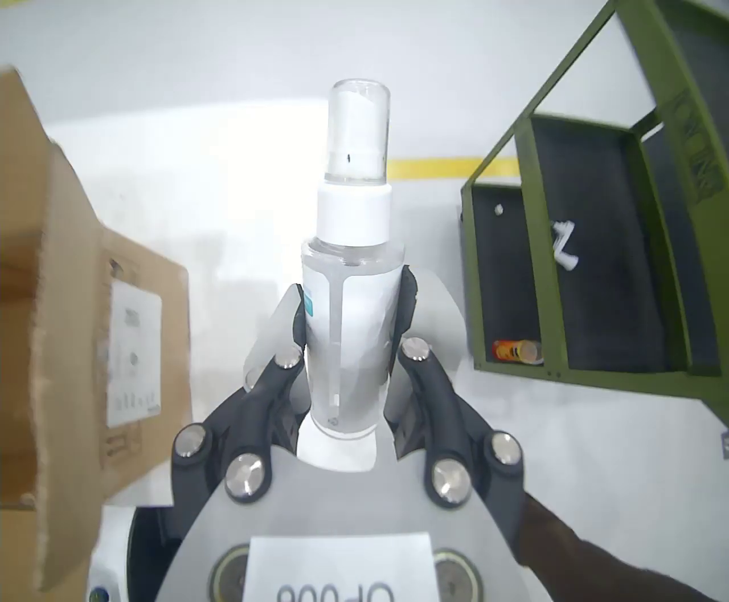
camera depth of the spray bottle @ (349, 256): 0.093 m
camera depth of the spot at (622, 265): 0.627 m
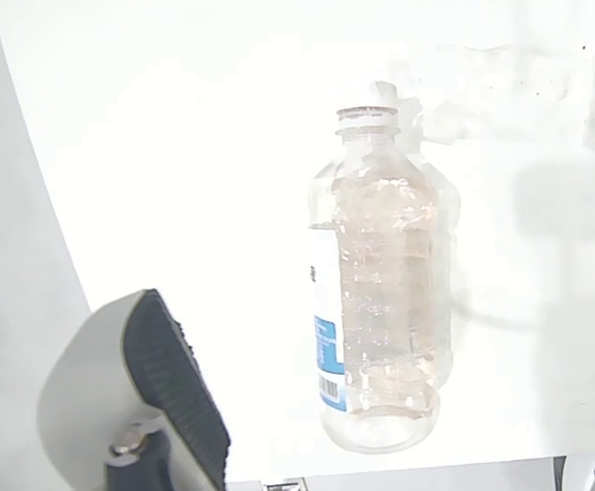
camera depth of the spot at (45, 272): 1.220 m
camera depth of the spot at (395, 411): 0.226 m
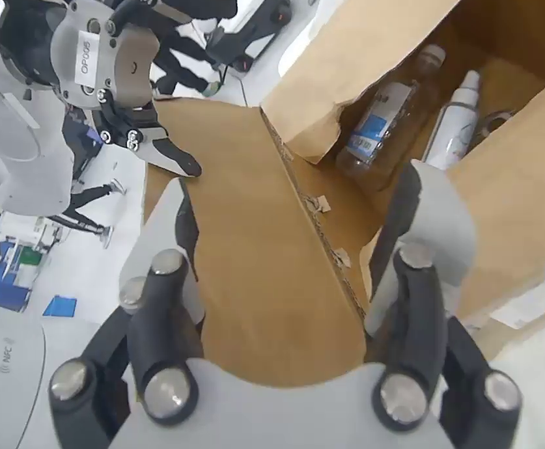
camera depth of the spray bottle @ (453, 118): 0.298 m
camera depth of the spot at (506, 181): 0.166 m
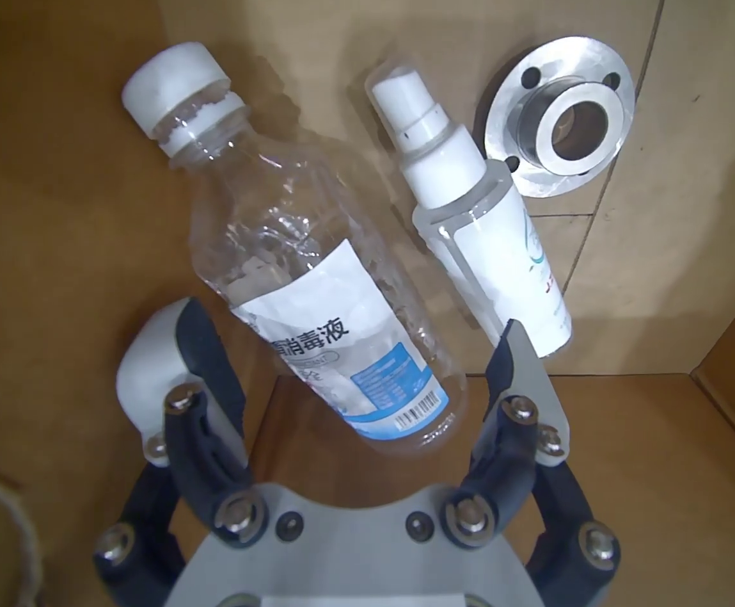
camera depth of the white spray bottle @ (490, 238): 0.121 m
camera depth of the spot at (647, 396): 0.190 m
